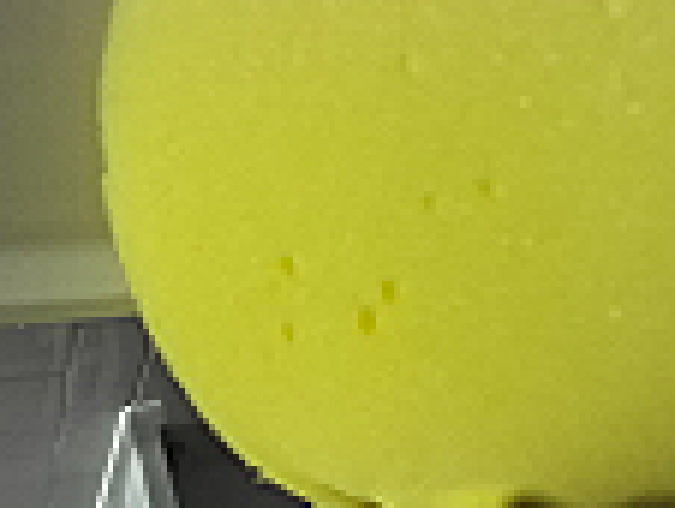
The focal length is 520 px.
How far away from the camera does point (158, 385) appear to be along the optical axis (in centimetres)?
67.0

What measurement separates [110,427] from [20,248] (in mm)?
632

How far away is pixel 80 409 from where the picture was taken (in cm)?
64.7

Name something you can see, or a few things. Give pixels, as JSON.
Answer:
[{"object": "sponge", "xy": [504, 224]}]

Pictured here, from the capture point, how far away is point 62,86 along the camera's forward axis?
0.127 metres

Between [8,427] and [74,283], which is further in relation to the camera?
[8,427]

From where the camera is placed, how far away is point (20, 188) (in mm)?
135

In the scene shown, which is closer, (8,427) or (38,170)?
(38,170)

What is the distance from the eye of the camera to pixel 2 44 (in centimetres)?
11.9

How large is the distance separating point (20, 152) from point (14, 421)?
612 mm

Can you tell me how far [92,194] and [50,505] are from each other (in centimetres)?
79.4

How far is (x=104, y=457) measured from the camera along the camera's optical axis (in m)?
0.728

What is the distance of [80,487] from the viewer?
0.752m

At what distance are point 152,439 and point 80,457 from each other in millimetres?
125

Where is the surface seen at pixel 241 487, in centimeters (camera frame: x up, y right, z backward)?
(-35.1, -14.3, -78.9)

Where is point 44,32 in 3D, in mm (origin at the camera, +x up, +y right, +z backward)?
(49, -65, -120)

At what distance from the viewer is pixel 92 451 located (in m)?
0.710
